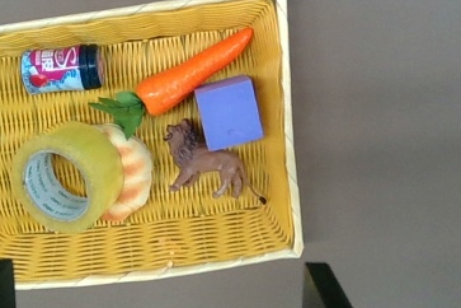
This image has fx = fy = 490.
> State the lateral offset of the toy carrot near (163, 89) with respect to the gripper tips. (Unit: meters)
About 0.021 m to the left.
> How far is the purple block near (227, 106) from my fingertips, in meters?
0.348 m.
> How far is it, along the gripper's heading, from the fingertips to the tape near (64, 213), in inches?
Approx. 14.3 in.
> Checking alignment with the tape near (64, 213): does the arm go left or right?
Easy: left.
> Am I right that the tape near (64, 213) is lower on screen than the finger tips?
No.
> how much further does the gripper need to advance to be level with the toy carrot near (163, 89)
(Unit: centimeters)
Roughly 36.4 cm ahead of the tips.
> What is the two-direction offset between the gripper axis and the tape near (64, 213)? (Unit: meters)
The alignment correction needed for the tape near (64, 213) in the gripper's frame is 0.130 m to the left and 0.112 m down.
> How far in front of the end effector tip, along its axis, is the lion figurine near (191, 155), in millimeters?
379 mm from the fingertips.
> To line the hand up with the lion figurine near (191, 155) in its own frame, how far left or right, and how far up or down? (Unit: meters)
Go 0.009 m to the right and 0.052 m down.
